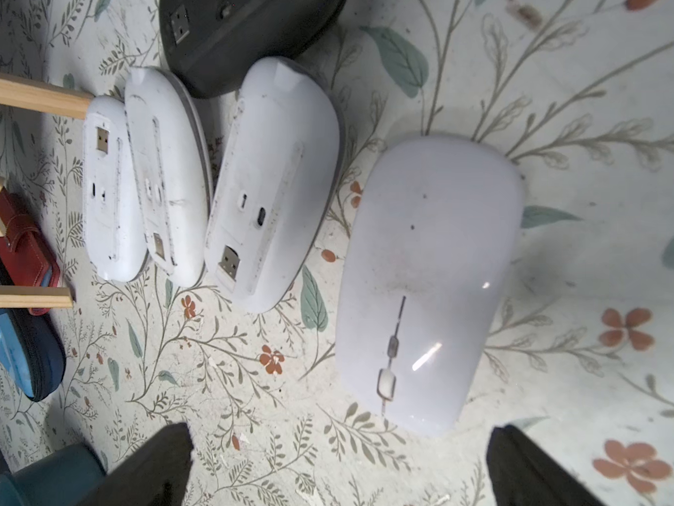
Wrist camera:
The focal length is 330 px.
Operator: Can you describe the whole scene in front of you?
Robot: I'm looking down at several computer mice on a surface covered with a floral pattern of leaves and orange-red flowers. One white mouse sits upright, while three more white ones and a dark one are turned to show their undersides or sides. Along the left edge there are light wooden sticks, a red item, a blue and dark item, and part of a teal object.
Operator: From this vantage point, how far off is the black mouse @ [241, 19]? Reply in plain English.
Robot: About 12.9 cm from the camera.
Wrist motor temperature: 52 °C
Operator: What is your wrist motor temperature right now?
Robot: 52 °C
Operator: Find the distance between the black mouse @ [241, 19] and pixel [454, 189]. Reply in plain English.
Robot: Roughly 10.1 cm.
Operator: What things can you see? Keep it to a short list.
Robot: White mice, a dark mouse, wooden sticks, a red item, a blue and dark item, a teal object
Operator: distance from camera to pixel [454, 385]? Reply in plain English.
Robot: Its depth is about 11.9 cm.
